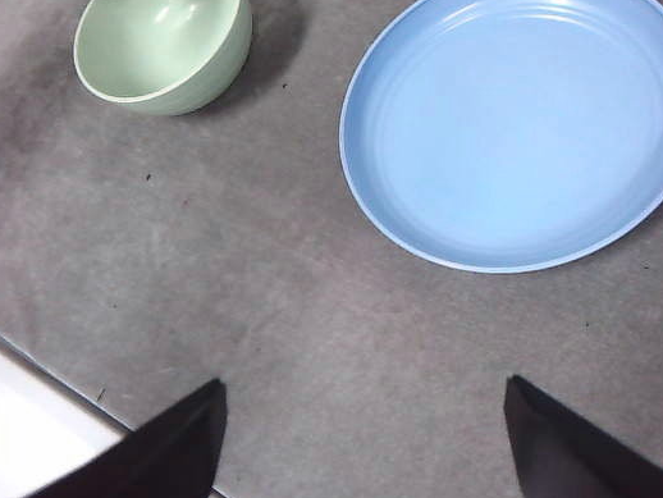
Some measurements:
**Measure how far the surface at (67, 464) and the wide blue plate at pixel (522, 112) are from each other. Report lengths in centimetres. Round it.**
It comes to 36 cm.

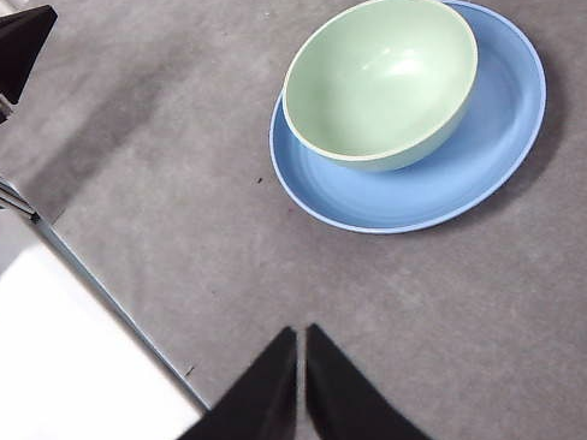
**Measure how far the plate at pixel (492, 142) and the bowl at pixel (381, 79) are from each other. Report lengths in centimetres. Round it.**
It comes to 10 cm.

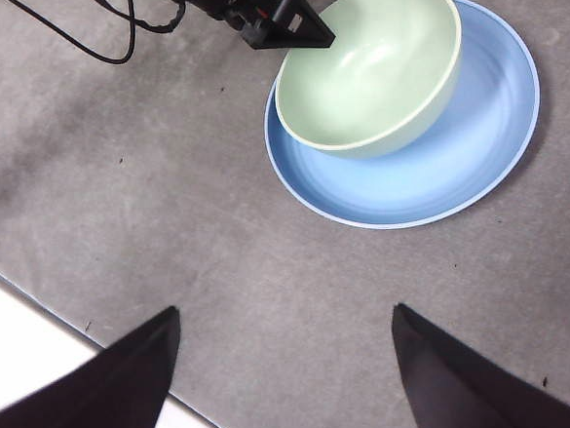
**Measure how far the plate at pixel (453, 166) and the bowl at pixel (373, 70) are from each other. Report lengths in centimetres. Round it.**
It comes to 10 cm.

